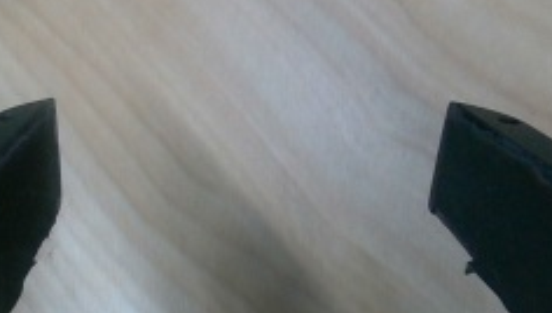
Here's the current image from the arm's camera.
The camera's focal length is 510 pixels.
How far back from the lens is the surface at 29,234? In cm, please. Approximately 8.0 cm.
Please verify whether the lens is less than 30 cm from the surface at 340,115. Yes.
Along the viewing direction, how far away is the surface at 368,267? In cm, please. Approximately 14.5 cm.
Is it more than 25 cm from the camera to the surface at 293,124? No.
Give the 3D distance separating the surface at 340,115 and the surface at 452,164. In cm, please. Approximately 6.4 cm.
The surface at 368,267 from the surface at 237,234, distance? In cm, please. Approximately 3.6 cm.
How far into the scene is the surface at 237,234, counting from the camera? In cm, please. Approximately 14.8 cm.
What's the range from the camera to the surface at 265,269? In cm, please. Approximately 14.5 cm.
